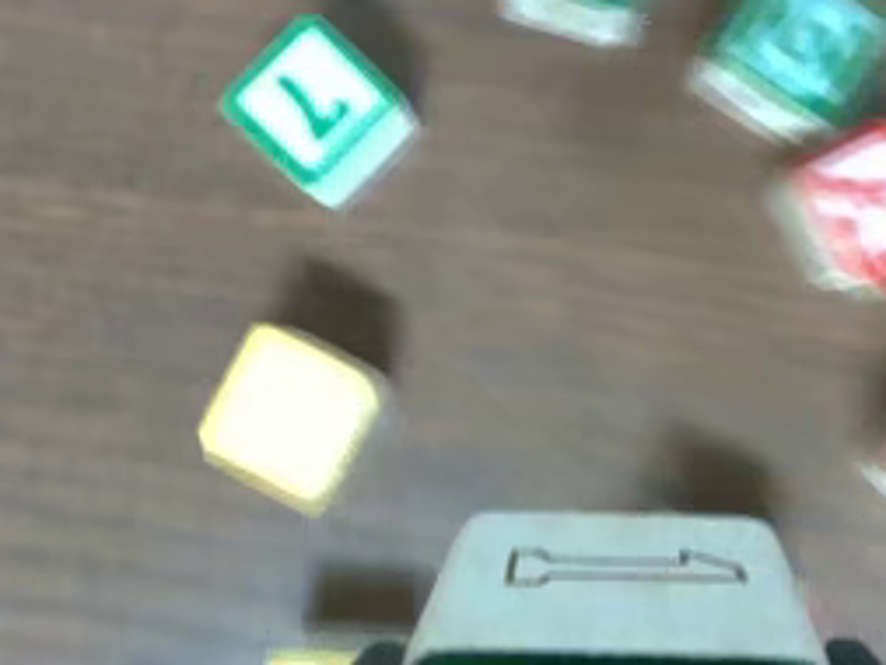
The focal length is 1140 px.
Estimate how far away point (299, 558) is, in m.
0.28
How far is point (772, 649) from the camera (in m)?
0.08
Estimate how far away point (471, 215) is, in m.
0.29
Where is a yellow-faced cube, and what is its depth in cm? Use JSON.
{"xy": [288, 418], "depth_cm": 25.2}
